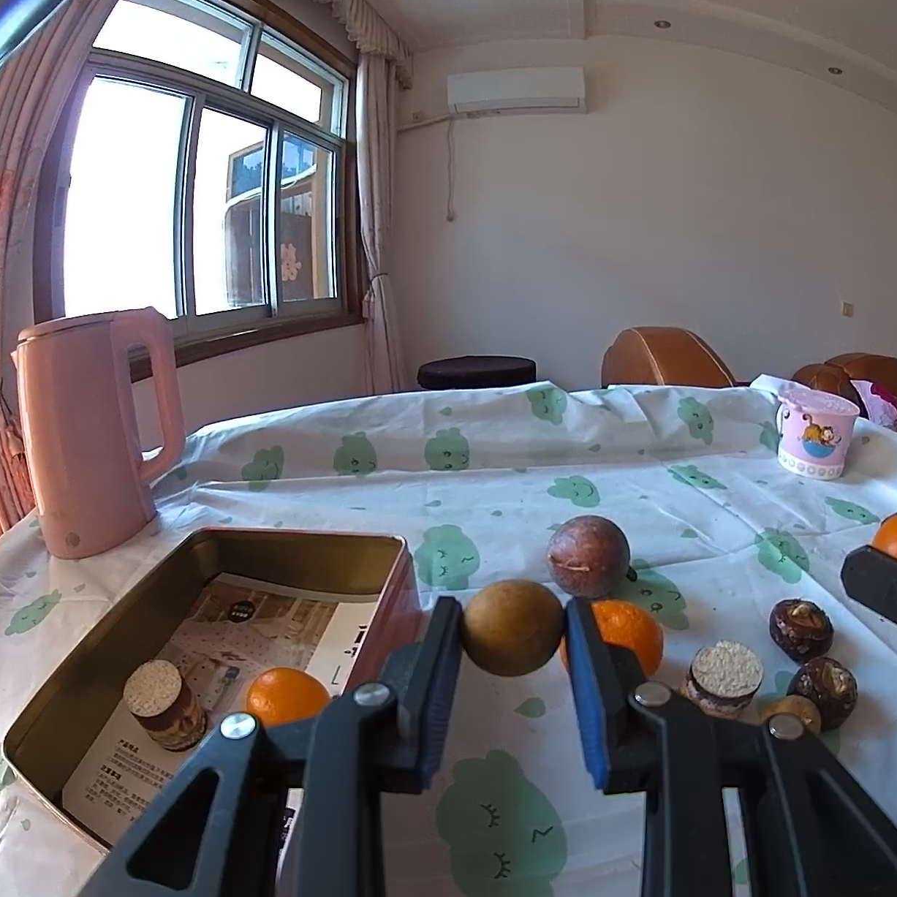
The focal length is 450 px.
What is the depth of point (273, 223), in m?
1.40
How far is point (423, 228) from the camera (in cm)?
223.5
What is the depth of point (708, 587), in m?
0.26
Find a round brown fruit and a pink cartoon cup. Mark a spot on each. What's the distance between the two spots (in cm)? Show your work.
Round brown fruit: at (510, 631), depth ≈ 10.6 cm
Pink cartoon cup: at (815, 421), depth ≈ 39.2 cm
Difference across the image ≈ 34.3 cm
Depth difference = 39.2 − 10.6 = 28.6 cm
Total distance = √(difference across the image² + depth difference²) = √(34.3² + 28.6²) = 44.7 cm
